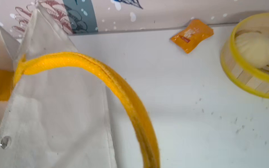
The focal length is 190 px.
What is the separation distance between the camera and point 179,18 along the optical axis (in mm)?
591

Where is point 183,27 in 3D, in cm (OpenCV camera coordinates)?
(13.2, -15.3, 58.4)

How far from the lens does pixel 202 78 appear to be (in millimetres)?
489

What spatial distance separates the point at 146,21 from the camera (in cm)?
59.5

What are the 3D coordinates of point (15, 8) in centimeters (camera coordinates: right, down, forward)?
(-38.4, -22.9, 53.4)

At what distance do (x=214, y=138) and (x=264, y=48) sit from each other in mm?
196

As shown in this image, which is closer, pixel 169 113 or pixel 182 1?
pixel 169 113

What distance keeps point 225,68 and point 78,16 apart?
42.2cm

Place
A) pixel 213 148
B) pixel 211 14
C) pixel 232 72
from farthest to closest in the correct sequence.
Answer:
pixel 211 14 > pixel 232 72 > pixel 213 148

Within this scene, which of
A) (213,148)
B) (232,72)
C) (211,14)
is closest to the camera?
(213,148)

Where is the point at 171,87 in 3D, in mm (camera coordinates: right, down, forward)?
(80, 7, 480)

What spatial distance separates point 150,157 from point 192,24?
51.8cm

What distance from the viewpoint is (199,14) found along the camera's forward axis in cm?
58.4

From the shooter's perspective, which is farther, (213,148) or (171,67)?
(171,67)

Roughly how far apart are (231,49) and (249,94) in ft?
0.32

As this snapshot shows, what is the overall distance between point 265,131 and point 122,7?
42.6cm

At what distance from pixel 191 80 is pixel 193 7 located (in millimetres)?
206

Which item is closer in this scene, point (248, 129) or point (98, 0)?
point (248, 129)

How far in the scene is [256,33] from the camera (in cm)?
45.7

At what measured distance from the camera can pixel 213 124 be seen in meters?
0.44

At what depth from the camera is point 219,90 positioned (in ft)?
1.55

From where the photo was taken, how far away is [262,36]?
44.8cm

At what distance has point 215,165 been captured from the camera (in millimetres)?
405
